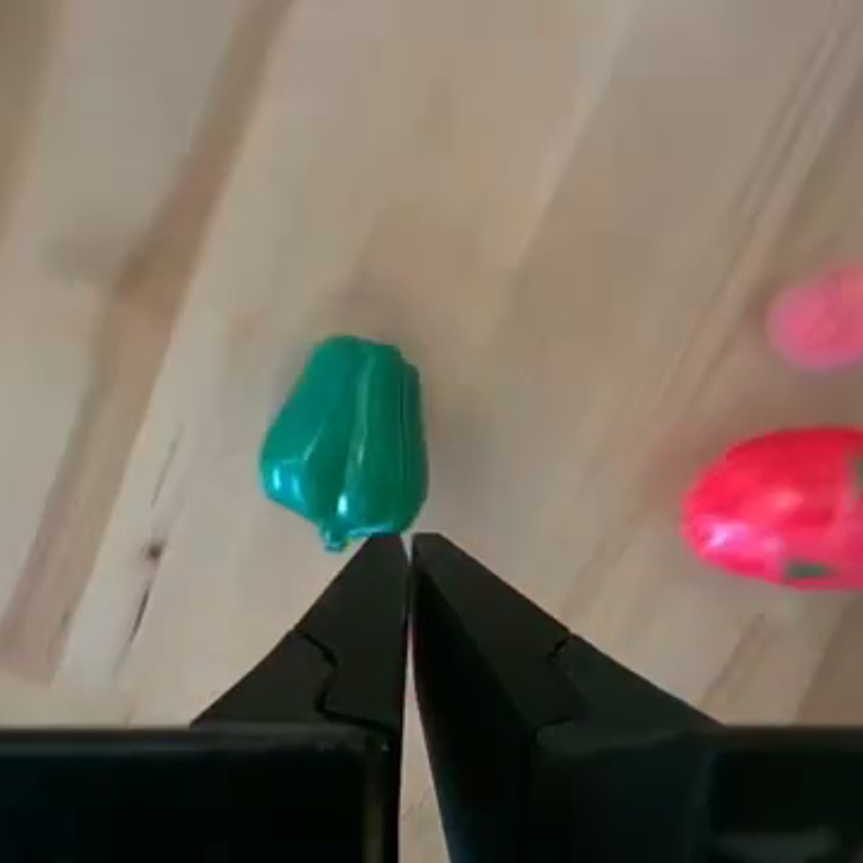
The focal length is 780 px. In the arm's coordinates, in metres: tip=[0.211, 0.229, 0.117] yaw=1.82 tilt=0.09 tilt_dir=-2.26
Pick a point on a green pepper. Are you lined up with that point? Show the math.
Green pepper: at (344, 468)
Going straight down, the gripper lands at: (408, 400)
Offset right in the image ≈ -0.017 m
Offset up in the image ≈ -0.015 m
Image right, in the arm's axes = (cos(yaw), sin(yaw)) = (cos(1.82), sin(1.82)) = (-0.247, 0.969)
Image up, in the arm's axes = (-sin(yaw), cos(yaw)) = (-0.969, -0.247)
Move = offset right × image right + offset up × image up = -0.017 × (-0.247, 0.969) + (-0.015) × (-0.969, -0.247) = (0.019, -0.013) m
New position = tip + move = (0.211, 0.229) + (0.019, -0.013) = (0.230, 0.216) m
Distance to move = √(0.019² + (-0.013)²) = 0.023 m
Lined up (within 0.02 m)? 0.023 ≥ 0.02, so no
